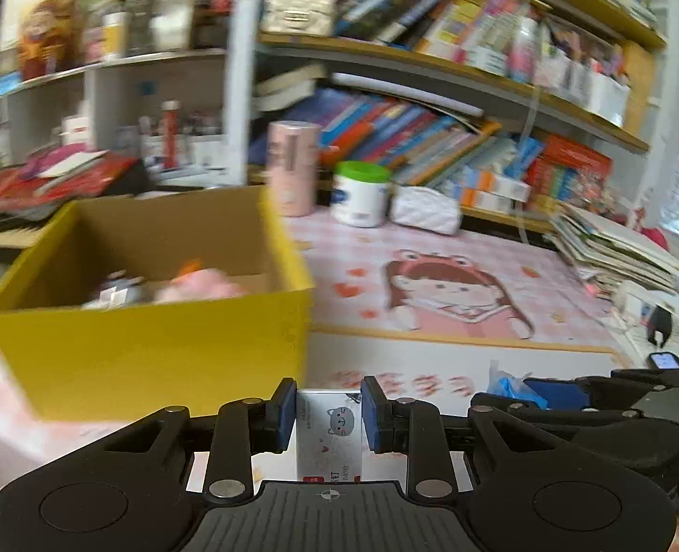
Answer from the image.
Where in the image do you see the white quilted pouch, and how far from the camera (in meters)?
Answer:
(427, 208), 0.633m
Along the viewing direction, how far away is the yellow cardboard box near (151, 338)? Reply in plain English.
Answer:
The yellow cardboard box near (151, 338) appears at a camera distance of 0.202m.
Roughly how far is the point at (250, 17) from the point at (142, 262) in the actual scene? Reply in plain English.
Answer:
The straight-line distance between the point at (250, 17) and the point at (142, 262) is 0.492m.
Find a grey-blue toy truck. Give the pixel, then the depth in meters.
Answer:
I can't answer that: there isn't a grey-blue toy truck in the photo.
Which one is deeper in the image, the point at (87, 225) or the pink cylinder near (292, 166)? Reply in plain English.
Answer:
Of the pink cylinder near (292, 166) and the point at (87, 225), the more distant from the viewpoint is the pink cylinder near (292, 166).
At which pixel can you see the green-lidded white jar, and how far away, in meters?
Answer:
(360, 193), 0.596m
